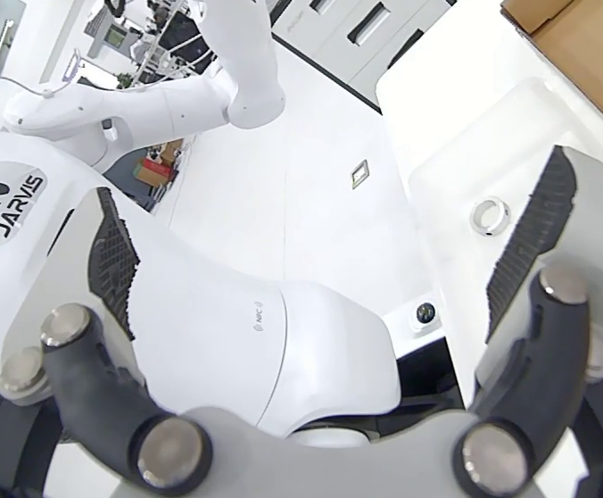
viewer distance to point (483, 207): 53 centimetres
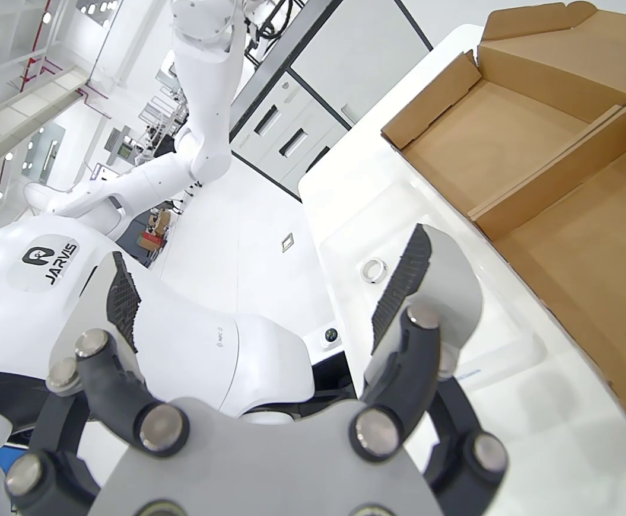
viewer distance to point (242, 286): 260 centimetres
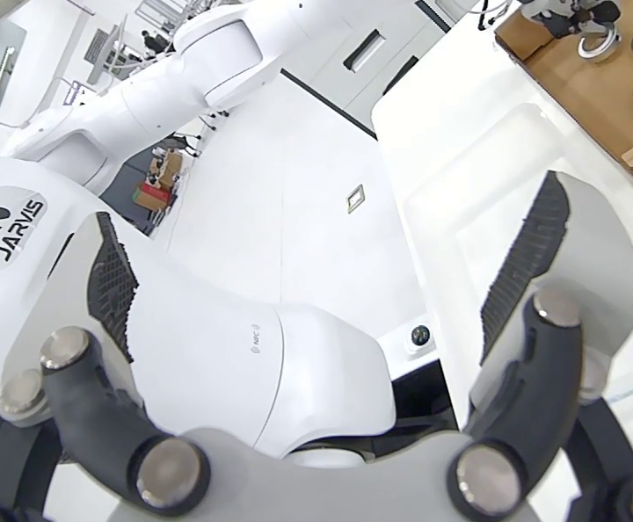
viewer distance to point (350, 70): 100 centimetres
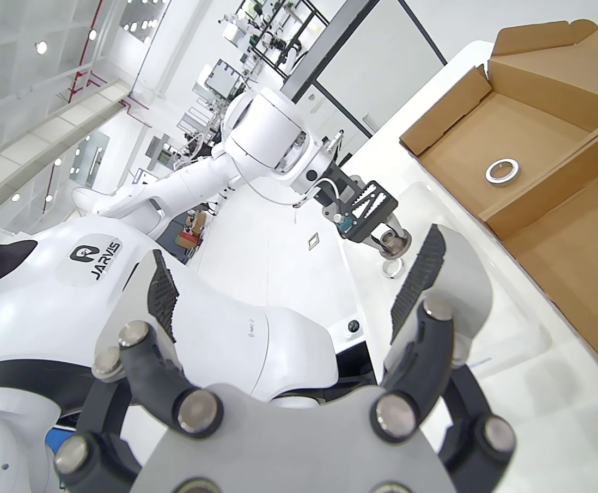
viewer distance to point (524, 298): 34 centimetres
